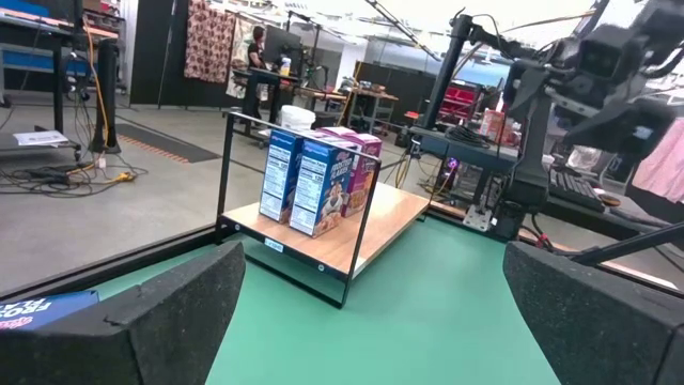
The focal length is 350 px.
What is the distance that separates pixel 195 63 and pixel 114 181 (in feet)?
7.306

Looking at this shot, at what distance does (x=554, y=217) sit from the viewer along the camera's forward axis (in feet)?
3.635

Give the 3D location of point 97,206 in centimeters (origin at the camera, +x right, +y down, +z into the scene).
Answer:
(-152.1, 6.7, 210.9)

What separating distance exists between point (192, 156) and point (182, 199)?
0.951m

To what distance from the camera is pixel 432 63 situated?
407.6cm

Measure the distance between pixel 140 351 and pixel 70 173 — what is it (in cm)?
311.4

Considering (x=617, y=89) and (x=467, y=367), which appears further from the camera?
(x=617, y=89)

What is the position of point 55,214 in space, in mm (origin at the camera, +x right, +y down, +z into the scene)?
(-1648, 104, 1945)

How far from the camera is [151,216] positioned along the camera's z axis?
211.6 centimetres

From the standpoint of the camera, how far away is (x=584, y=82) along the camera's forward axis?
40.7 centimetres

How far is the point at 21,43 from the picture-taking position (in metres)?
2.499

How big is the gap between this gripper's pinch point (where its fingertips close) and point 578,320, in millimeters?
54

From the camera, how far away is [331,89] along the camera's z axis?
415.5 centimetres

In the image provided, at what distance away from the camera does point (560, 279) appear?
83mm

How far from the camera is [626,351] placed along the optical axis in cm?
6.6

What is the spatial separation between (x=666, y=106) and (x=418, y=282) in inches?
13.45

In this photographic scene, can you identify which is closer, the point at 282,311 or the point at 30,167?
the point at 282,311

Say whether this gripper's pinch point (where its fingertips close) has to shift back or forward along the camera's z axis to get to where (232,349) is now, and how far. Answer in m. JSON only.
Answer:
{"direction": "forward", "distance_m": 0.193}

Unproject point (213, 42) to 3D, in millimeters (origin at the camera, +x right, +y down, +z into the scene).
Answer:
(-1589, -1853, 4146)

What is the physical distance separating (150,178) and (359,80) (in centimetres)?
255.8

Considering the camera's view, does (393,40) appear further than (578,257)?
Yes

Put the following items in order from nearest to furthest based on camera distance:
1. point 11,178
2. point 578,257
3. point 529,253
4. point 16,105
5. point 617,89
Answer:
point 529,253 → point 617,89 → point 578,257 → point 11,178 → point 16,105

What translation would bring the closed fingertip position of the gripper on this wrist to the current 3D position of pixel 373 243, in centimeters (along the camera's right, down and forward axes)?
(2.9, 4.6, 36.6)

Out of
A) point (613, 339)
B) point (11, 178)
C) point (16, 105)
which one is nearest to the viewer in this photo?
point (613, 339)

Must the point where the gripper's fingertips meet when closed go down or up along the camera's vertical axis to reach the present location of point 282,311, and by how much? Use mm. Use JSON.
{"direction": "down", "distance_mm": 103}

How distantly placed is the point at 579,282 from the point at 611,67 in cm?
42.8

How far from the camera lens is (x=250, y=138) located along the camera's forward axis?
13.773 ft
